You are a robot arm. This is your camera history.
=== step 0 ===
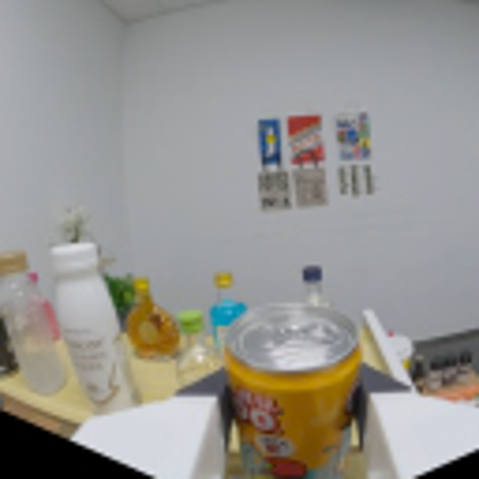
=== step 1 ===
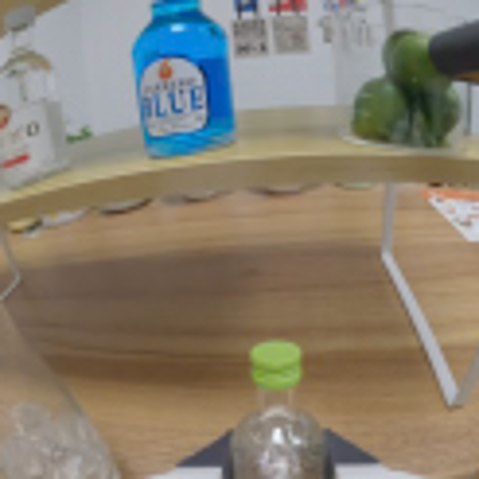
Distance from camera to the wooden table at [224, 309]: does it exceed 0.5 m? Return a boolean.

False

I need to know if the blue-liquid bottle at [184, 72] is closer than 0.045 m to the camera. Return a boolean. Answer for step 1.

False

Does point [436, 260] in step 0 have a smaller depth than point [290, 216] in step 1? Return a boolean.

False

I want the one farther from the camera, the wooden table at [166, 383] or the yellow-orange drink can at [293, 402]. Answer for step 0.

The wooden table

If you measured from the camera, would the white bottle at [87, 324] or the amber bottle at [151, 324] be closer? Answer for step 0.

The white bottle

